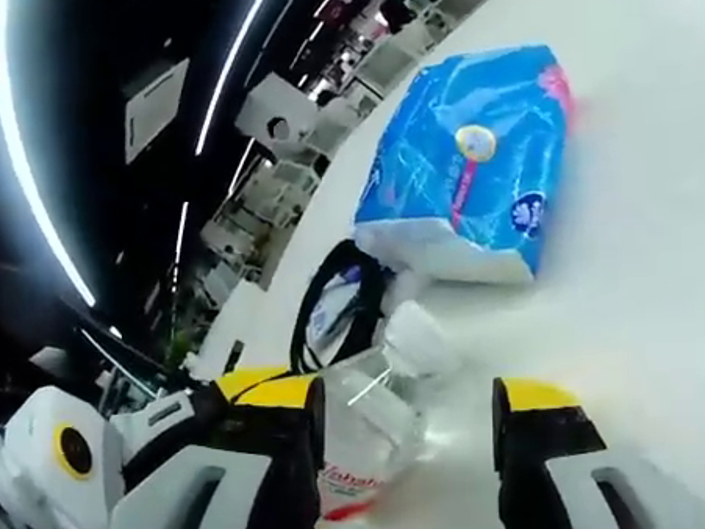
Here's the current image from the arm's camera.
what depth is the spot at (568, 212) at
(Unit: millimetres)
142
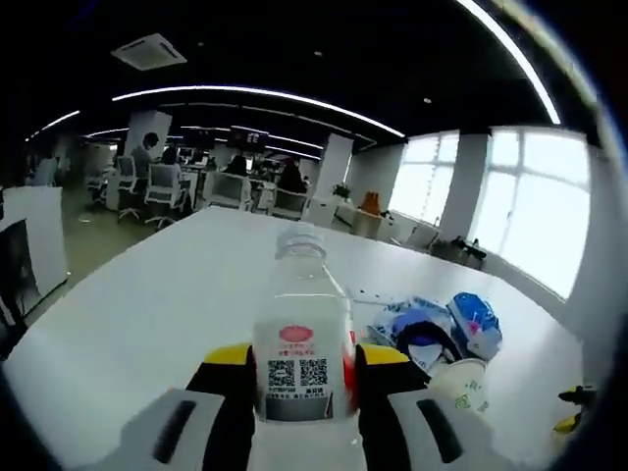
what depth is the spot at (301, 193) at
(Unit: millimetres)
2704
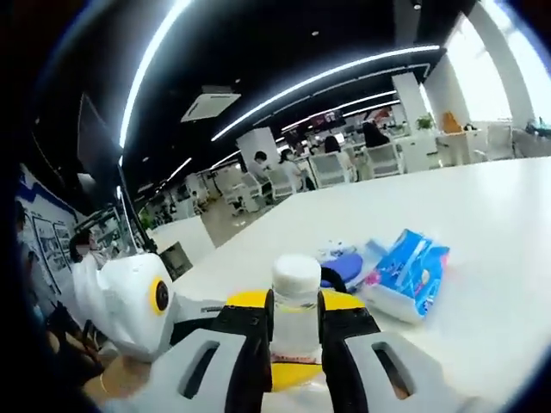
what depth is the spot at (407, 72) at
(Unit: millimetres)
3611
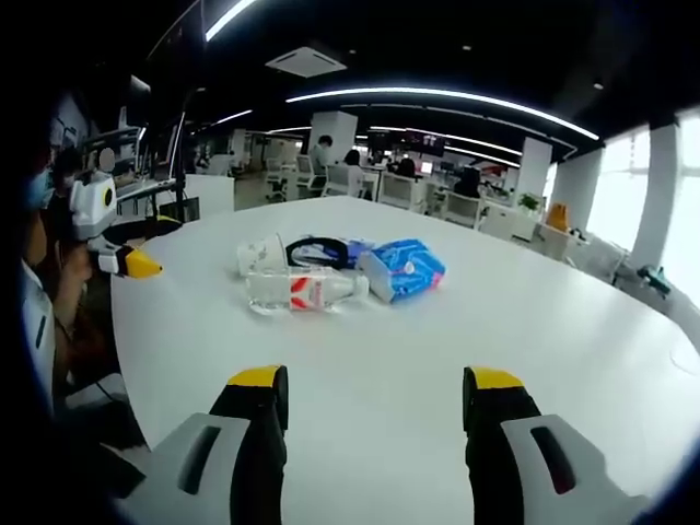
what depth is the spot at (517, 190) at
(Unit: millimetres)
4783
